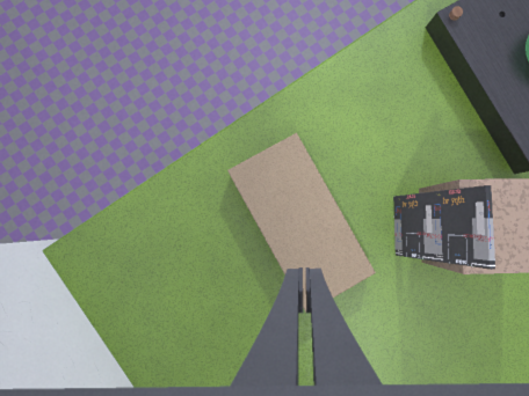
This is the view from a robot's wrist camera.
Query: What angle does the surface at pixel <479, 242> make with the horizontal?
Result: 77 degrees
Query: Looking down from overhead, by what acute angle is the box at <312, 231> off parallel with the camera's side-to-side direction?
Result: 61 degrees
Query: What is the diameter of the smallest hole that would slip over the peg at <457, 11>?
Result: 1.0 cm
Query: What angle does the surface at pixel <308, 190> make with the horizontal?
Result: 0 degrees
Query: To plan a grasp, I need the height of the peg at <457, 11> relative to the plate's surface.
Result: 0.7 cm
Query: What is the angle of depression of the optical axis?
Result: 87 degrees
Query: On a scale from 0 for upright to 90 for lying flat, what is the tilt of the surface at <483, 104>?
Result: 0 degrees
